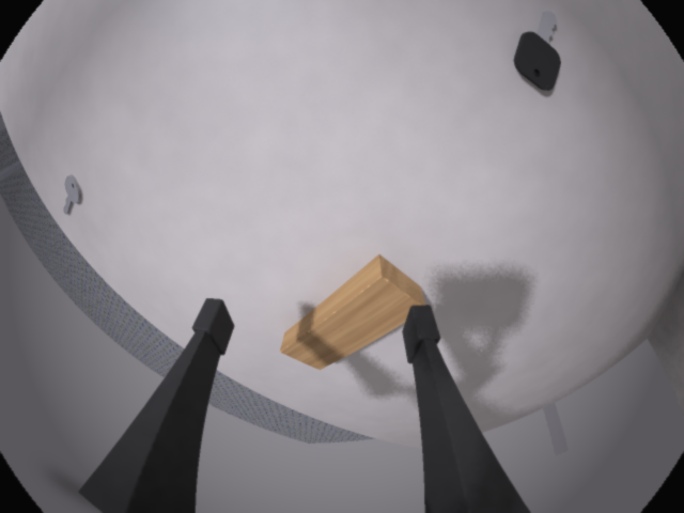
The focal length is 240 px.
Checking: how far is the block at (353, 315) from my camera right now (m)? 0.131 m
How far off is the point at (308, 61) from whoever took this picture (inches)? 2.9 in
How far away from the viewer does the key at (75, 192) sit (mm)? 104 mm
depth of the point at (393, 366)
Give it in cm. 19.8 cm
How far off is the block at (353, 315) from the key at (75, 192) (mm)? 232 mm
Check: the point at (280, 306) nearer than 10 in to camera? yes
